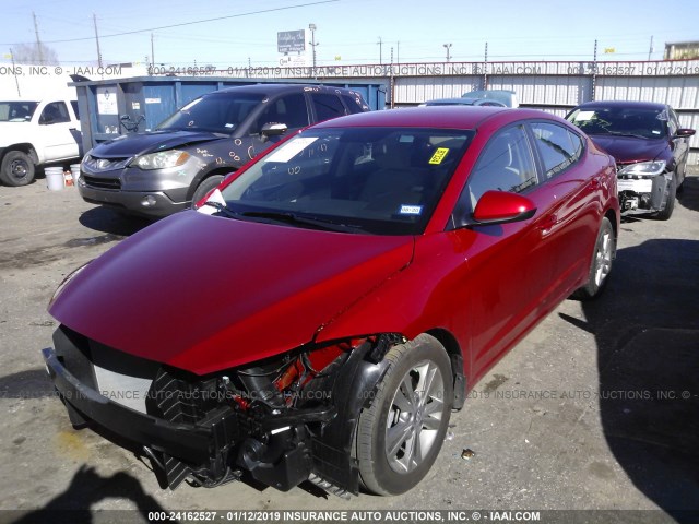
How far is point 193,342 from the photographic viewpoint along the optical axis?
226cm

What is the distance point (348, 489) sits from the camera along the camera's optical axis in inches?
92.4

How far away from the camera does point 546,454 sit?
9.98 ft

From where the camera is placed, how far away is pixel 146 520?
8.52ft

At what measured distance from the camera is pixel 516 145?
3748 millimetres

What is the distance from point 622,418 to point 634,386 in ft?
1.42

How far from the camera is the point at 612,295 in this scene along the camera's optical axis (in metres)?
5.35

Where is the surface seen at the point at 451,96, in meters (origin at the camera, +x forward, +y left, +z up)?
(20.81, -3.59, 5.81)

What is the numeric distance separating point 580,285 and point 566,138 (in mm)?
1149

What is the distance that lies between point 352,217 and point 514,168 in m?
1.20

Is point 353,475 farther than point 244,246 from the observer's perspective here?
No

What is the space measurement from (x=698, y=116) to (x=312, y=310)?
56.6 feet

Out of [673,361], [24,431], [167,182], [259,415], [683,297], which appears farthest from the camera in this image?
[167,182]

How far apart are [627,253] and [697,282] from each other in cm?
103

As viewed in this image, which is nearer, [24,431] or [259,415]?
[259,415]

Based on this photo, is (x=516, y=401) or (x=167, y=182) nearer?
(x=516, y=401)

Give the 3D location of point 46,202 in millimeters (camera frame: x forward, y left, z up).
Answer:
(10211, 5220, 1025)

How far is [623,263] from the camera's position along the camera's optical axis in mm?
6328

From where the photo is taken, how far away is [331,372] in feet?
7.75

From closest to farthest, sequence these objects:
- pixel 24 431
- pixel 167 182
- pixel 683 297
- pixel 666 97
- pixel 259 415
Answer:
pixel 259 415, pixel 24 431, pixel 683 297, pixel 167 182, pixel 666 97

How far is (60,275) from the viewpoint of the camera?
19.3ft

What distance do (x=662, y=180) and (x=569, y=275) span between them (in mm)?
4428

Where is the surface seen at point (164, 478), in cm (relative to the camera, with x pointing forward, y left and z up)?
(239, 75, -87)
